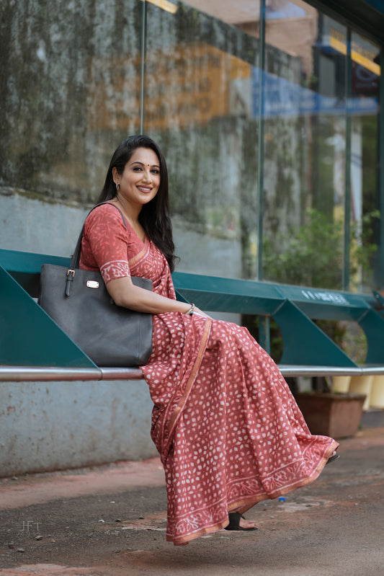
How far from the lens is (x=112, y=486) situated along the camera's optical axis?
15.3 feet

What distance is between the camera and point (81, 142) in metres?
4.59

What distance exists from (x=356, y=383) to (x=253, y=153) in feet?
8.39

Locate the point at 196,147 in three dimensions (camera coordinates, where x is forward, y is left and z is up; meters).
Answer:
(5.78, -0.03, 1.08)

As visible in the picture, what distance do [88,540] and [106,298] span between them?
1087mm

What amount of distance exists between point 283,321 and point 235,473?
7.05ft

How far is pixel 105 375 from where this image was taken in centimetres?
279

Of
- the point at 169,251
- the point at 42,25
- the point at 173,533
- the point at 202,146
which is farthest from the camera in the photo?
the point at 202,146

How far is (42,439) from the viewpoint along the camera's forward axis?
497 centimetres

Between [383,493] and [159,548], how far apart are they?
175 cm

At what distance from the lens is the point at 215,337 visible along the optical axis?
2857 millimetres

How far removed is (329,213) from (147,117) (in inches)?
88.1

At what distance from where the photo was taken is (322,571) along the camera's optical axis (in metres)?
2.70

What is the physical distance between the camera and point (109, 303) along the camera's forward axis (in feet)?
9.75

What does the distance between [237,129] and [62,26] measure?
198 cm

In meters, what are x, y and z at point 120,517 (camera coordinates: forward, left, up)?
(3.78, 0.36, -1.15)

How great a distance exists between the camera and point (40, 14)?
14.2 ft

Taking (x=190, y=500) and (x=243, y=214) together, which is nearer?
(x=190, y=500)

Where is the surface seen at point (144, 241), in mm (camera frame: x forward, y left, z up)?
(3264, 206, 203)

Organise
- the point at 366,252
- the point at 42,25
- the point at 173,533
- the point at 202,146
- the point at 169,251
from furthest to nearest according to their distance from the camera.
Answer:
1. the point at 366,252
2. the point at 202,146
3. the point at 42,25
4. the point at 169,251
5. the point at 173,533

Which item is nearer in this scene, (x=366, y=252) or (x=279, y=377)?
(x=279, y=377)

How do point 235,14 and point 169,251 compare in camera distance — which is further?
point 235,14

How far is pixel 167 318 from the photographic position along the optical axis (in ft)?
9.77
